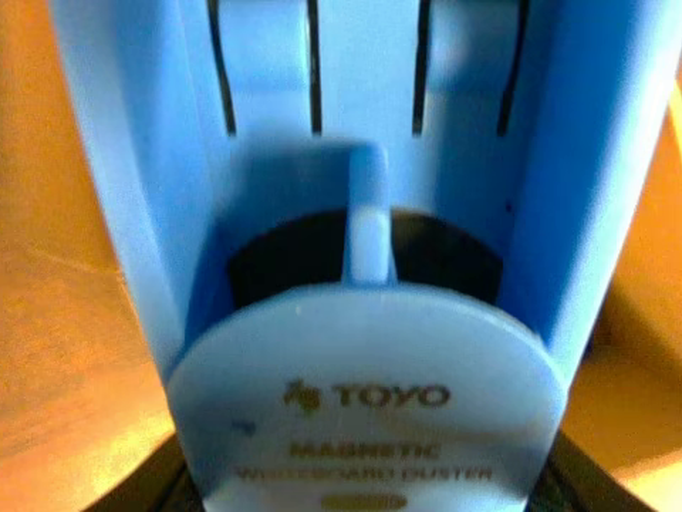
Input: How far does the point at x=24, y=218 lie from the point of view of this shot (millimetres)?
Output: roughly 265 mm
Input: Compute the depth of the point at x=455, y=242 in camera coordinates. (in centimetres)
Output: roughly 7.2 cm
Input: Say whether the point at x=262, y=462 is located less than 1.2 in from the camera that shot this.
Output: no
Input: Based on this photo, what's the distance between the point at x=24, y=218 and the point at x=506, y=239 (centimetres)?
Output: roughly 28.1 cm
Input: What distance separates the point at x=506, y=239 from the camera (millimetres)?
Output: roughly 70 mm
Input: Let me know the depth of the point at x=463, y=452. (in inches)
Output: roughly 2.4 in
